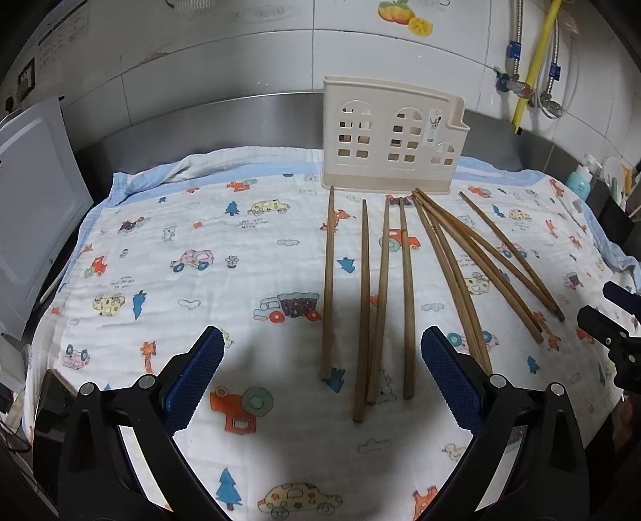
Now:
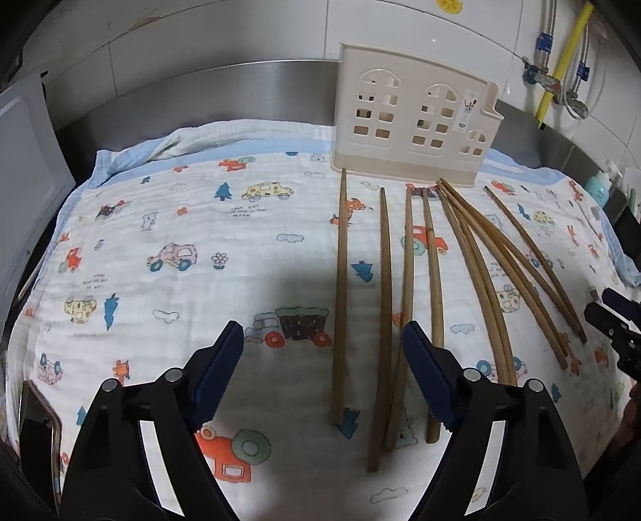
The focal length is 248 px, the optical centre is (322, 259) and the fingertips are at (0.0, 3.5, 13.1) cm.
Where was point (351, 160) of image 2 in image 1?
[338, 178]
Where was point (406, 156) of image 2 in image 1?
[384, 172]
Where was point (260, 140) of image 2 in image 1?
[260, 164]
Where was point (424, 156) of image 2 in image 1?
[400, 170]
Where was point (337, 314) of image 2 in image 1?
[325, 297]
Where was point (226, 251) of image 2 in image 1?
[237, 254]
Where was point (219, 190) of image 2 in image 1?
[228, 207]
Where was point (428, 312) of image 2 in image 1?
[402, 295]
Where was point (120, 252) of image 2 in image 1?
[145, 258]
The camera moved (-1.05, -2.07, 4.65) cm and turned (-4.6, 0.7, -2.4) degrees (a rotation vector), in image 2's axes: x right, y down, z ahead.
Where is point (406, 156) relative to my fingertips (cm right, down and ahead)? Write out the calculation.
Match in image 1: (384, 172)
Lens distortion: too large to triangulate
Estimated depth ≈ 24.0 cm
Right of the camera ≈ 9.0 cm
Down from the camera ≈ -11.0 cm
From the fingertips = (right, down, depth) − fingertips = (9.0, -11.0, 24.0) − (0.0, 3.5, 13.1) = (9.0, -14.5, 10.9) cm
If I closed now, would that point be between the fingertips? no
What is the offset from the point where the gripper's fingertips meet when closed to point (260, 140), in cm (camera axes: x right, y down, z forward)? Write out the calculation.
Match in image 1: (260, 164)
Lens distortion: too large to triangulate
Estimated depth ≈ 29.0 cm
Right of the camera ≈ -8.2 cm
Down from the camera ≈ -15.5 cm
From the fingertips = (right, down, depth) − fingertips = (-8.2, -15.5, 29.0) − (0.0, 3.5, 13.1) = (-8.2, -19.0, 15.9) cm
If I closed now, would that point be between the fingertips? no
